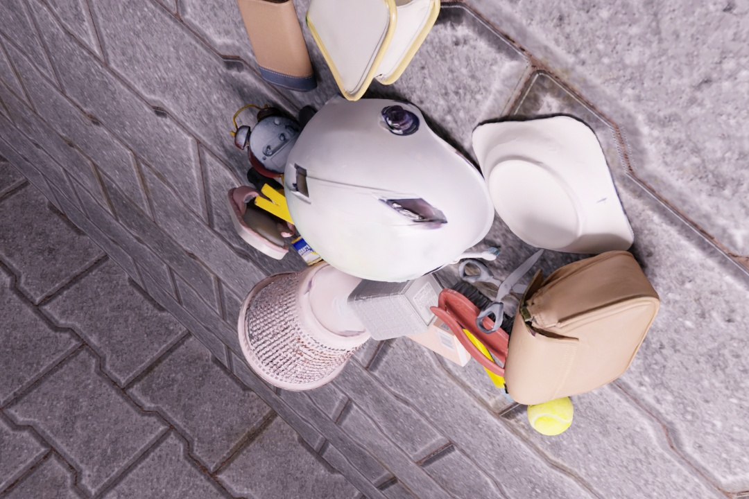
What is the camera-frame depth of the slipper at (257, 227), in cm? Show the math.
Edges: (227, 193), (288, 252)
True span across the line of sight ≈ 13.8 cm
Span in the image = √((288 - 227)² + (252 - 193)²) = 85 px
Focal length ≈ 640 px
Distance from the camera = focal length × true span / span in the image = 640 × 13.8 / 85 = 103.9 cm
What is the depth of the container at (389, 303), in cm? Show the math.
Edges: (347, 299), (441, 291)
True span across the line of sight ≈ 14.0 cm
Span in the image = √((441 - 347)² + (299 - 291)²) = 94 px
Distance from the camera = focal length × true span / span in the image = 640 × 14.0 / 94 = 95.3 cm
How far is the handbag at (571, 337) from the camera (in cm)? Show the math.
Edges: (512, 325), (651, 325)
True span across the line of sight ≈ 14.6 cm
Span in the image = 651 - 512 = 139 px
Distance from the camera = focal length × true span / span in the image = 640 × 14.6 / 139 = 67.2 cm
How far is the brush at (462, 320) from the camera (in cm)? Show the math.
Edges: (431, 307), (505, 371)
True span across the line of sight ≈ 13.6 cm
Span in the image = √((505 - 431)² + (371 - 307)²) = 98 px
Distance from the camera = focal length × true span / span in the image = 640 × 13.6 / 98 = 88.8 cm
